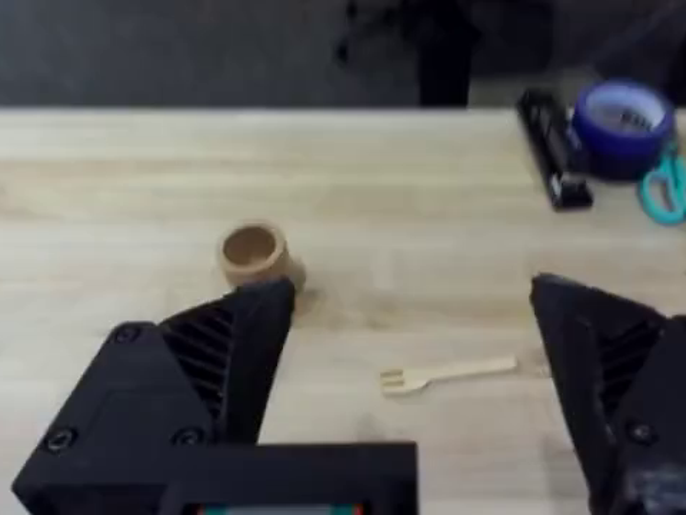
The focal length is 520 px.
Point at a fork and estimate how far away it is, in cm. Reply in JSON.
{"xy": [405, 381], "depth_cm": 42.2}
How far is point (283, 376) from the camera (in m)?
0.43
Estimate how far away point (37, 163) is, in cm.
58.6
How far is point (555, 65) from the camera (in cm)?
225.7
